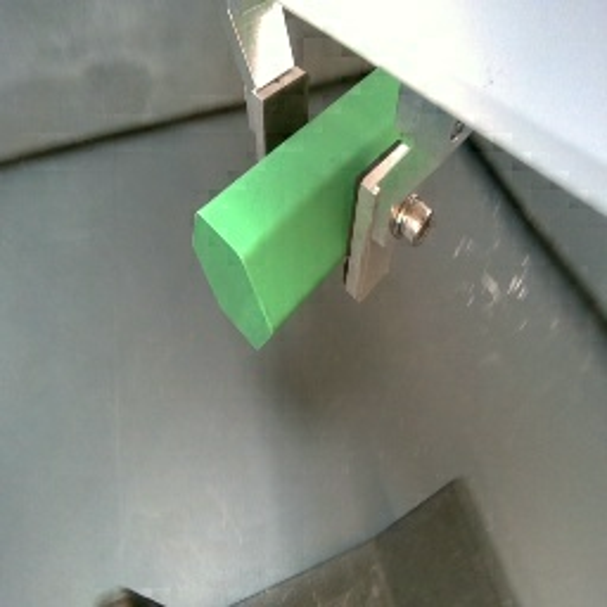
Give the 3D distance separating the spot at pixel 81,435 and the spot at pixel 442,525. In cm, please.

16.0 cm

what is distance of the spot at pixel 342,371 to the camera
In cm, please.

18.8 cm

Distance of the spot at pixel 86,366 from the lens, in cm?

19.1 cm

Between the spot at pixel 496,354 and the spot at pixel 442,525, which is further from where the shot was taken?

The spot at pixel 496,354

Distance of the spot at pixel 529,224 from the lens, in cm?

22.7 cm

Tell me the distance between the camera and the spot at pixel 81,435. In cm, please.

17.5 cm

